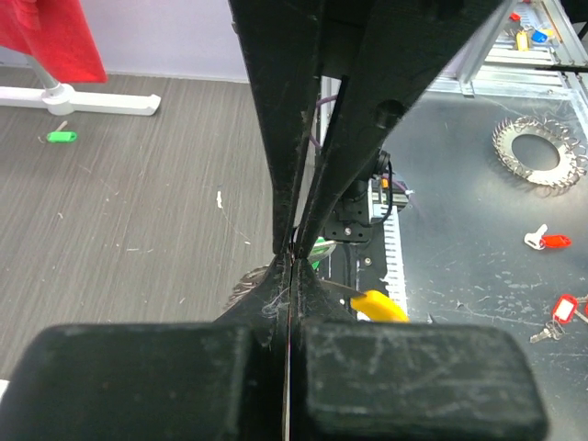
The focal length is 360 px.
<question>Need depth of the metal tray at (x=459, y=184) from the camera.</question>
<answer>61.3 cm or so.</answer>
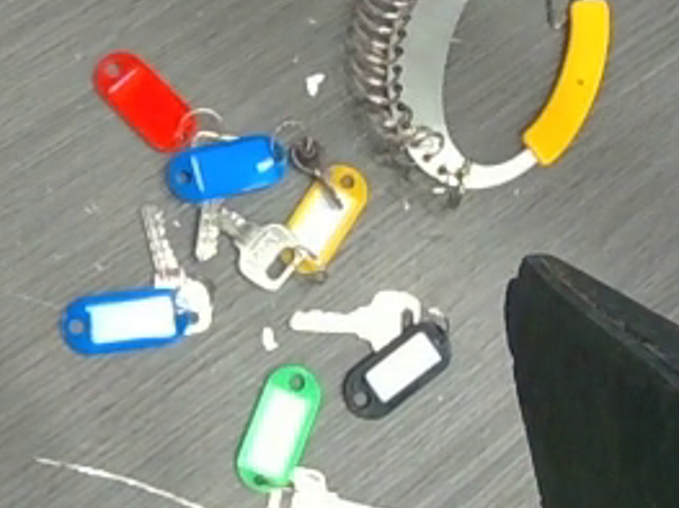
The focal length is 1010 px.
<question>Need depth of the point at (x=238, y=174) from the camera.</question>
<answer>39.4 cm or so.</answer>
